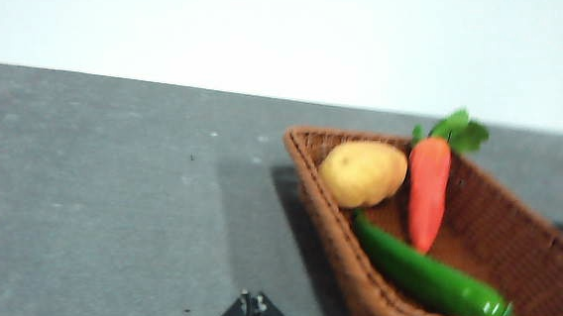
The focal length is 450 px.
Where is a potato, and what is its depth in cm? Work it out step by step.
Pixel: (362, 172)
Edges: (363, 141), (363, 206)
Apparent span = 206 - 141 = 65 px
Actual span ≈ 6.4 cm
Depth = focal length × actual span / apparent span = 450 × 6.4 / 65 = 44.3 cm
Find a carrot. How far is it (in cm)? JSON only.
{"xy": [427, 190], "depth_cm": 40.9}
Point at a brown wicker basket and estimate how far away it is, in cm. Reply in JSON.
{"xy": [378, 304], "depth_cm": 24.8}
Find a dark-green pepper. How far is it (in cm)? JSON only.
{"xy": [429, 274], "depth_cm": 31.9}
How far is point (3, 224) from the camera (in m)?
0.346
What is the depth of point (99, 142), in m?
0.498
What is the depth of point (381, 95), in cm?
78.0
